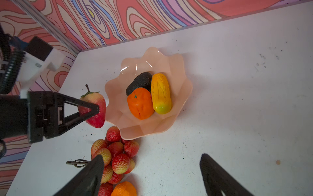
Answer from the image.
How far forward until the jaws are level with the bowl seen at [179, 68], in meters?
0.232 meters.
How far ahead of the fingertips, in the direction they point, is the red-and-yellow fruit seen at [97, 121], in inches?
5.3 inches.
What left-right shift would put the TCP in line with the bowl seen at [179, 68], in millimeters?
Right 79 millimeters.
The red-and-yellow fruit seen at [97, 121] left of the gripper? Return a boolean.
True
